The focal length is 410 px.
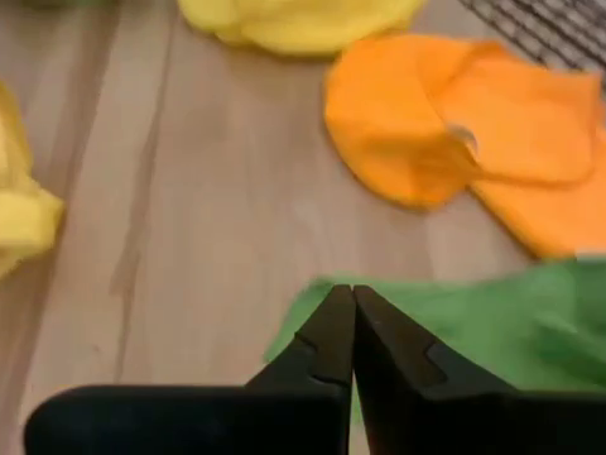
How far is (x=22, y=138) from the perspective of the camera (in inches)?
9.45

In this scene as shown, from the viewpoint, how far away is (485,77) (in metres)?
0.32

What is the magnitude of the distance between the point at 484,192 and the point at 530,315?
0.09m

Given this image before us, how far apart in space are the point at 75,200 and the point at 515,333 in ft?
0.92

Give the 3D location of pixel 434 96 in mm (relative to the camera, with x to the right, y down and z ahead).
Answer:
(101, -100, 309)

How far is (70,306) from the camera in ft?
0.77

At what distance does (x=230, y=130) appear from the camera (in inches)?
11.80

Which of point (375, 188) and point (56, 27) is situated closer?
point (375, 188)

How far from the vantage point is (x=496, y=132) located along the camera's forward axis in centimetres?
29.9

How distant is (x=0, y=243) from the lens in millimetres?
199

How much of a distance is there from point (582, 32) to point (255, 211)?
1.210ft

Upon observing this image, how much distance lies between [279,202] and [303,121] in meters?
0.07

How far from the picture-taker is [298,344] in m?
0.07

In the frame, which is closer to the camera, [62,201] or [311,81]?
[62,201]

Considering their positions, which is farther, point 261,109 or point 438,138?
point 261,109

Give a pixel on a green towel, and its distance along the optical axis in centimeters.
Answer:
(516, 330), 23.1 centimeters

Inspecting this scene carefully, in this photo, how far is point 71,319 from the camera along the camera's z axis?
9.16 inches

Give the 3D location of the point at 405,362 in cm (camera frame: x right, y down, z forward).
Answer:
(1.7, 2.2, 6.5)
